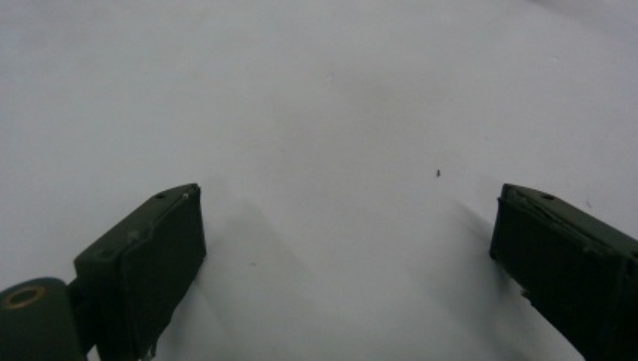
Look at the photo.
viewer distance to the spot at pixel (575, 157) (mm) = 113
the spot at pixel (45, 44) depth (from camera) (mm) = 142
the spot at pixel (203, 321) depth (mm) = 90
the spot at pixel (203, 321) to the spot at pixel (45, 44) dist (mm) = 141
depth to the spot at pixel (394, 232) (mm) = 101
